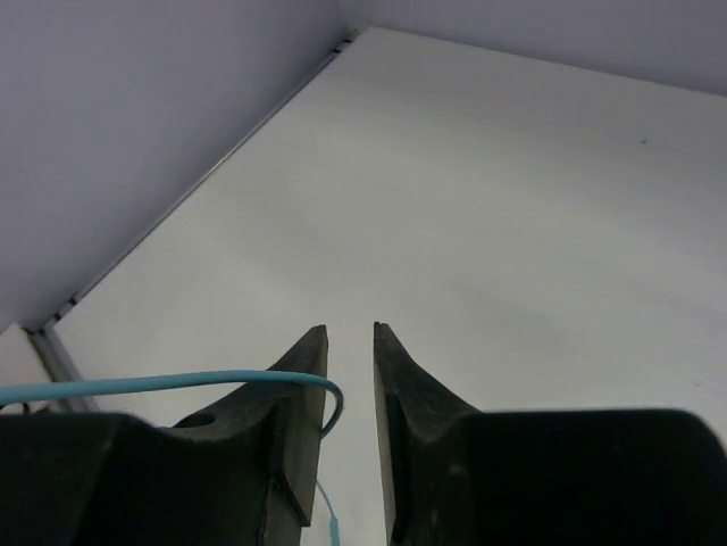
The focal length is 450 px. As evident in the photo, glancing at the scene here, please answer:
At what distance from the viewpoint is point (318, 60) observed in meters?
0.82

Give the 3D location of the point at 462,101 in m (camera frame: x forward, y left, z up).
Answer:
(0.604, -0.131, 0.235)

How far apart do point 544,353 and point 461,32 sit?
1.677 feet

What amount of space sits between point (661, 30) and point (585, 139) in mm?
133

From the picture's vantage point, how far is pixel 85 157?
629mm

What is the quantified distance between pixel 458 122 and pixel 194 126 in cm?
41.9

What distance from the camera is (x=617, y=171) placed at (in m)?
0.47

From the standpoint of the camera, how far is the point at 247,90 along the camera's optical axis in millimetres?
751

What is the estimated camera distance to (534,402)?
1.243ft

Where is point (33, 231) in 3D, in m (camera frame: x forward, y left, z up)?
(0.624, 0.467, 0.063)

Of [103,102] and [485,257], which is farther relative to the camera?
[103,102]

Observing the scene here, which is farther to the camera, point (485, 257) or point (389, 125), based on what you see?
point (389, 125)

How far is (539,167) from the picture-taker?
507 millimetres

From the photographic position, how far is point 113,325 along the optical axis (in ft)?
1.93

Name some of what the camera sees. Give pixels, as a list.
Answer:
- cable (170,381)

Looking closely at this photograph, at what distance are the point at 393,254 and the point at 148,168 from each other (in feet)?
1.45

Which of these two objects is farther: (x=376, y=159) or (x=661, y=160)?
(x=376, y=159)

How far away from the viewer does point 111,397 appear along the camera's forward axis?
20.70 inches
